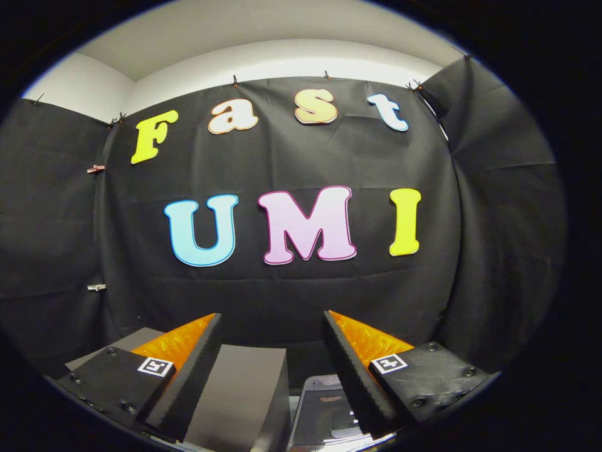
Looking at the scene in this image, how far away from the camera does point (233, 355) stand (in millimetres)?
319

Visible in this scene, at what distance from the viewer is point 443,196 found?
827mm

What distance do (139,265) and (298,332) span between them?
0.82 m

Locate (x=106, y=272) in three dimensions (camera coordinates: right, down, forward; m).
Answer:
(-1.006, 0.275, 0.686)

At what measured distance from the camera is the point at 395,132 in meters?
0.84

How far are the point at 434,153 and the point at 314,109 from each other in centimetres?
66.2

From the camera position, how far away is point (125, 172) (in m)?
0.75

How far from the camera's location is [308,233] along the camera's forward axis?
2.582ft

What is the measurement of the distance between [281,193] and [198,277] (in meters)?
0.53

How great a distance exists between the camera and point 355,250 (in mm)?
791

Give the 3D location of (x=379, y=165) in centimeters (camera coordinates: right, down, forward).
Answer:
(35.0, -30.3, 82.5)

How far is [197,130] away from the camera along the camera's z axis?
2.588 feet

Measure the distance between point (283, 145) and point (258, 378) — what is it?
88.3 centimetres

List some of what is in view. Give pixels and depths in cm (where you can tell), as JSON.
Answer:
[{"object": "washing machine", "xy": [321, 410]}, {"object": "grey box", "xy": [242, 395]}, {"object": "booth wall", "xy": [280, 295], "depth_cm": 76.6}]

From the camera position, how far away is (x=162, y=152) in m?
0.77
